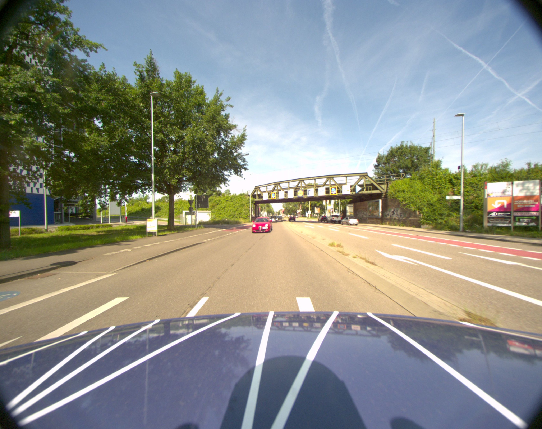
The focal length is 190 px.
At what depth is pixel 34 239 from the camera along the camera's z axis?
13818 millimetres

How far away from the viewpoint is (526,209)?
46.4ft

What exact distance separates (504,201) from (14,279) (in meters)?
26.9

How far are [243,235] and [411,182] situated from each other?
24.5m

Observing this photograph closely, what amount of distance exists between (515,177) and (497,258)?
21.6m

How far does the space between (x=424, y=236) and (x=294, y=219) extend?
3827cm

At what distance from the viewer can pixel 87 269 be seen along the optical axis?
247 inches

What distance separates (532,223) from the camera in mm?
14019

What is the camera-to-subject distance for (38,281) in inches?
211

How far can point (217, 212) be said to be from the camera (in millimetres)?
42390

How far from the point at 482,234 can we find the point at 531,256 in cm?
886

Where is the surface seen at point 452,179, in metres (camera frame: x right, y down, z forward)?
(21.51, -4.38, 22.66)

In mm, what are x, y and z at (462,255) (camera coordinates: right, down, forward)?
(7904, 1588, 7896)

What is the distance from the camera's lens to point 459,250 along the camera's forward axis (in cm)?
895

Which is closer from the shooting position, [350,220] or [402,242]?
[402,242]

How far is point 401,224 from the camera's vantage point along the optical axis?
24.5 m

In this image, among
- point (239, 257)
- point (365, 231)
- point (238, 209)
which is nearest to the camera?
point (239, 257)

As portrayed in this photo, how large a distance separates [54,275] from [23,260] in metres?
2.77

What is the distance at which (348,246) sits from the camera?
9.68 m

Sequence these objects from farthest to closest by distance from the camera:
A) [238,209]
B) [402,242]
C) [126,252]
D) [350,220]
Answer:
[238,209] > [350,220] > [402,242] > [126,252]

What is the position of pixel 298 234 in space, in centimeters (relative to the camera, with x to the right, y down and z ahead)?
(201, 136, 1471)

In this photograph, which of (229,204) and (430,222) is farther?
(229,204)

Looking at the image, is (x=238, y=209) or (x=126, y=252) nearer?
(x=126, y=252)
